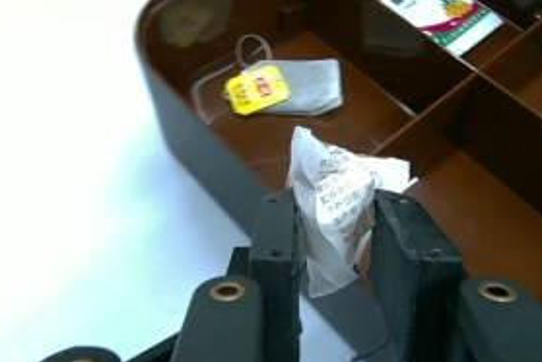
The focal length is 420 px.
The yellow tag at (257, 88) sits 0.240 metres from the camera.
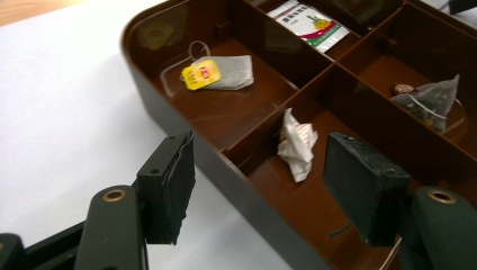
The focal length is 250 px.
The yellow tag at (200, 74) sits 0.226 metres from the camera.
